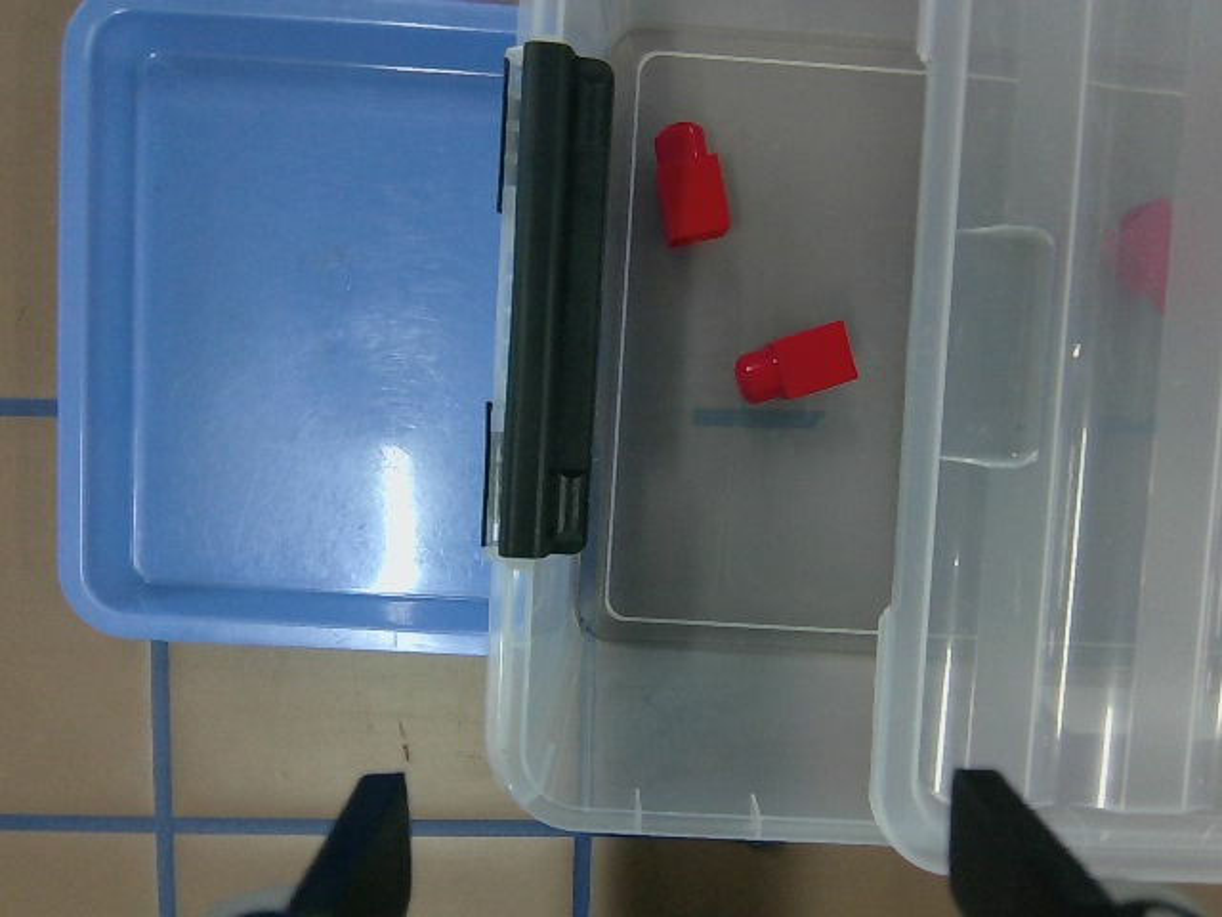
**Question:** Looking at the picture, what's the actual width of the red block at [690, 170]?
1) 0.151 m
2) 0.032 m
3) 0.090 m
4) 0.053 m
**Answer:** 2

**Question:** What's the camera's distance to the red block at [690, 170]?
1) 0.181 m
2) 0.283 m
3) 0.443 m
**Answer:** 3

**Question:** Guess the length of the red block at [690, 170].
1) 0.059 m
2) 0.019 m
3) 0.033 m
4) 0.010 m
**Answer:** 1

